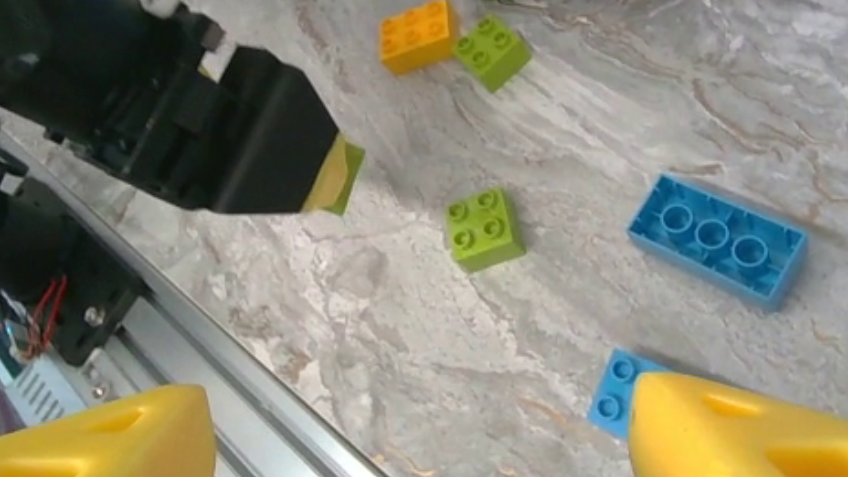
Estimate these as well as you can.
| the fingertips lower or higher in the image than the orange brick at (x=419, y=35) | lower |
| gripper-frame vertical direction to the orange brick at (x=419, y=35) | down |
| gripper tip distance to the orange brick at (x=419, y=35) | 35.4 centimeters |
